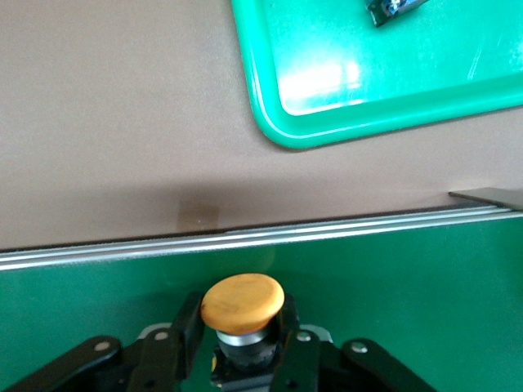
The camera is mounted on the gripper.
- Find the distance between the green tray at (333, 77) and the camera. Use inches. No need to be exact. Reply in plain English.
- The green tray at (333, 77) appears at a camera distance of 9 inches.
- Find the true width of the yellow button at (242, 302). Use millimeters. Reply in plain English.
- For the yellow button at (242, 302), the width is 36 millimeters.
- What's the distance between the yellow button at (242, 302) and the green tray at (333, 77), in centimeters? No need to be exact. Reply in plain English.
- The direct distance between the yellow button at (242, 302) and the green tray at (333, 77) works out to 16 centimeters.
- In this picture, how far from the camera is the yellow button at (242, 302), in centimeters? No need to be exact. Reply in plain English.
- The yellow button at (242, 302) appears at a camera distance of 14 centimeters.
